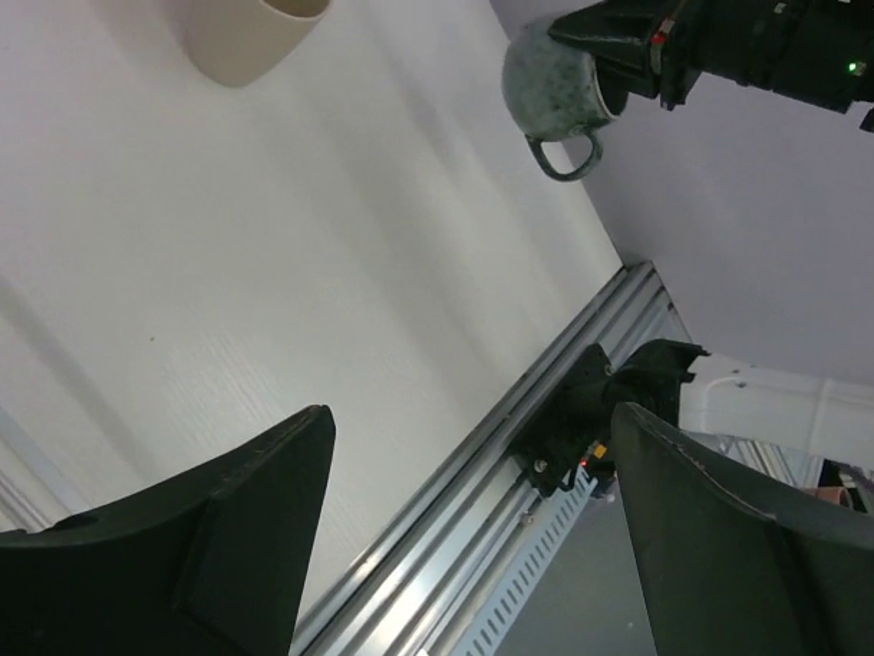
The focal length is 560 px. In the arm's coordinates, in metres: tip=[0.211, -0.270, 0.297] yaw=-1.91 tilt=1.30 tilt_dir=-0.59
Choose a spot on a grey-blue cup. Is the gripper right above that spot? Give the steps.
Grey-blue cup: pixel (550, 86)
Where the gripper would land: (177, 486)
Error right in the image ≈ 0.167 m
Error up in the image ≈ 0.292 m
Image right, in the arm's axes = (cos(yaw), sin(yaw)) = (cos(-1.91), sin(-1.91)) = (-0.333, -0.943)
Image up, in the arm's axes = (-sin(yaw), cos(yaw)) = (0.943, -0.333)
Move = error right × image right + error up × image up = 0.167 × (-0.333, -0.943) + 0.292 × (0.943, -0.333) = (0.220, -0.255) m
Target = tip + move = (0.211, -0.270) + (0.220, -0.255) = (0.431, -0.525) m
Length of the move = √(0.220² + (-0.255)²) = 0.337 m
Lined up (within 0.02 m)? 0.337 ≥ 0.02, so no
